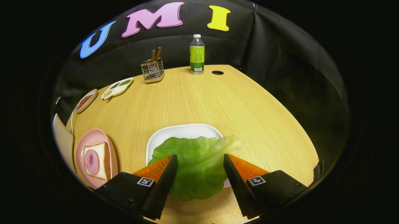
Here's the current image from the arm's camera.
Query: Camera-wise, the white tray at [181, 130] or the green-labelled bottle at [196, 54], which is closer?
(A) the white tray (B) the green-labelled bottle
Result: A
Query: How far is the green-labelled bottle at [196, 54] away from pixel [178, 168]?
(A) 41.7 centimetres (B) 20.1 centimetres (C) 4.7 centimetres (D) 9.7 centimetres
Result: A
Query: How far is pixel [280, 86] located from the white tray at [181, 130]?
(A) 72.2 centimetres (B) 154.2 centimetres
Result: A
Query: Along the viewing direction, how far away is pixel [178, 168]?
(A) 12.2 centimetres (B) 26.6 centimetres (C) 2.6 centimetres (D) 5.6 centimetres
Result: A
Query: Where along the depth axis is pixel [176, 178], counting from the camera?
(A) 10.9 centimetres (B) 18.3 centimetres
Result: A
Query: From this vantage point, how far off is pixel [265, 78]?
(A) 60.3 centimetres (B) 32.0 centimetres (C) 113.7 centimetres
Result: A
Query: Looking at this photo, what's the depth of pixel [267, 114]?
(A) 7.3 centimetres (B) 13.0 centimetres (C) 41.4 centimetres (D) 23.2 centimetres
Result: D
